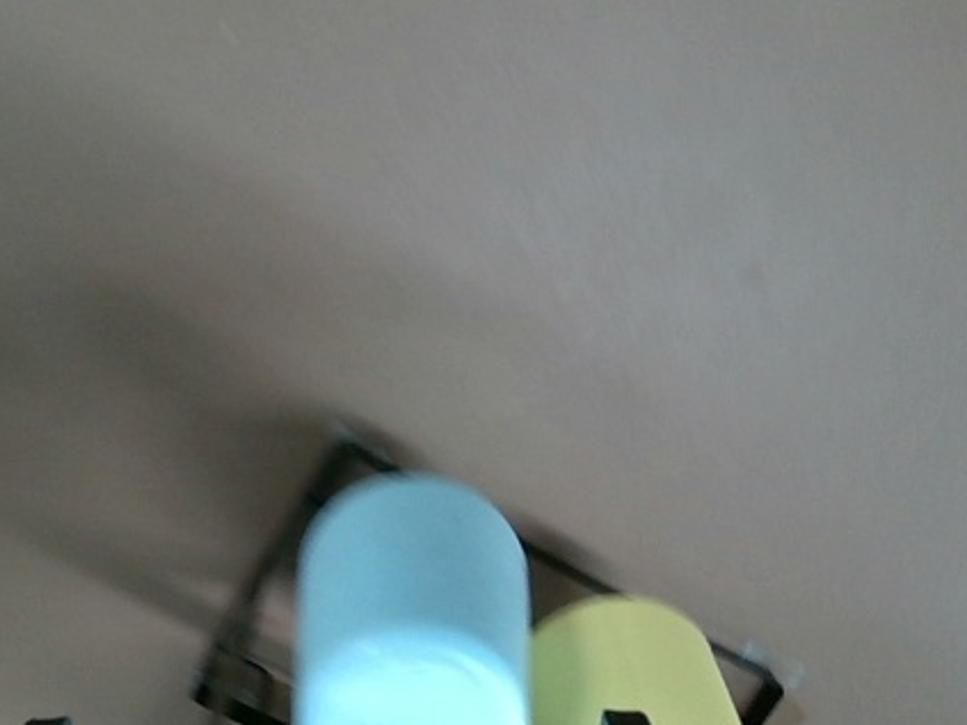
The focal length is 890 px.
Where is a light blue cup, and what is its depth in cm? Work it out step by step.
Location: (410, 648)
Edge pixels: (293, 649), (529, 649)
Size in pixels = 529 - 293 = 236 px
Physical size ≈ 6.4 cm
Distance from the camera = focal length · physical size / size in pixels = 890 · 6.4 / 236 = 24.1 cm
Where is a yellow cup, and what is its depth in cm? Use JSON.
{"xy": [629, 655], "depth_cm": 28.4}
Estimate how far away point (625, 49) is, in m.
0.337
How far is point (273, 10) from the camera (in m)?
0.330
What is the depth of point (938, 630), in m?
0.397
